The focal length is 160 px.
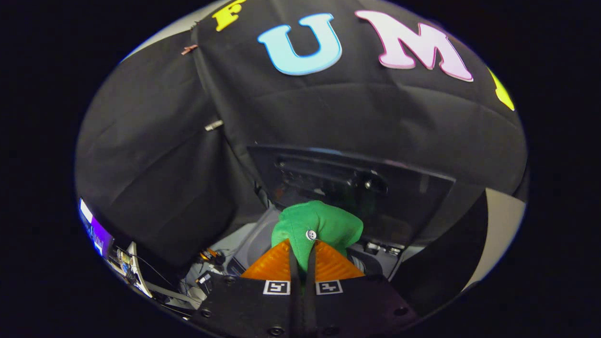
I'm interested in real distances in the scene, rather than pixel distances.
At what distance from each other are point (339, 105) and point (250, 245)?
1.866ft

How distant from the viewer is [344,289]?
5.4 centimetres

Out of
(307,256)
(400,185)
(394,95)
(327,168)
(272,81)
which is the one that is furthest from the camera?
(272,81)

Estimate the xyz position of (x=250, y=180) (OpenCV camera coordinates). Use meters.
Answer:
(-0.358, 0.093, 1.074)

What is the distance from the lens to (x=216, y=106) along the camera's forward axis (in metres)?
0.79

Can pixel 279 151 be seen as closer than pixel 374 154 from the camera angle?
Yes

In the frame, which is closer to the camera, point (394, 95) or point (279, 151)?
point (279, 151)

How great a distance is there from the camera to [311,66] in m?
0.43

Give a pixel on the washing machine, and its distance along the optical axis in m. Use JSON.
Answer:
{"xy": [255, 243], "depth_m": 0.356}

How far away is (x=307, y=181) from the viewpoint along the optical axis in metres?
0.23

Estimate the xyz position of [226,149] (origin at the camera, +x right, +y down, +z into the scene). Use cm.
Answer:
(-47.9, -14.9, 93.7)

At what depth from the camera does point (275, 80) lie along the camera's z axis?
53.1 centimetres

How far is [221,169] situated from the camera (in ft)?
3.07

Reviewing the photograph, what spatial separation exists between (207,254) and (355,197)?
108.5 centimetres

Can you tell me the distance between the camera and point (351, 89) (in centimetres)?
43.3

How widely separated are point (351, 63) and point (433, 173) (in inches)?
18.10

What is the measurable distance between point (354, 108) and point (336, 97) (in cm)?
7.3

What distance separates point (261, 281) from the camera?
6.3 centimetres
